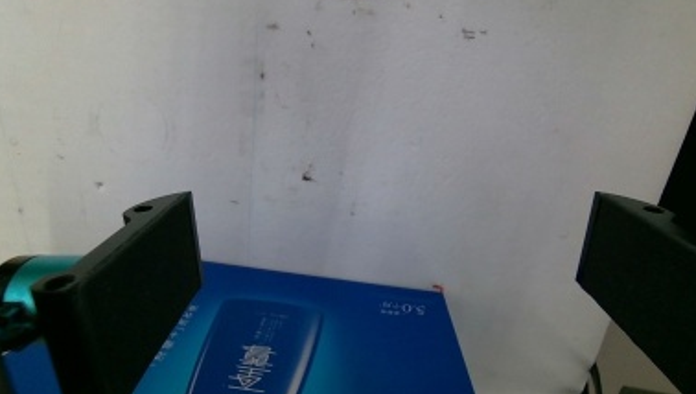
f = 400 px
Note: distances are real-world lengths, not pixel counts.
The point at (656, 214) lies at a distance from the point at (415, 161) of about 206 millimetres.
The distance from the camera to the point at (498, 315) comes out to 324 millimetres.
Relative to the camera, the point at (48, 208) sits at a depth of 305 millimetres.
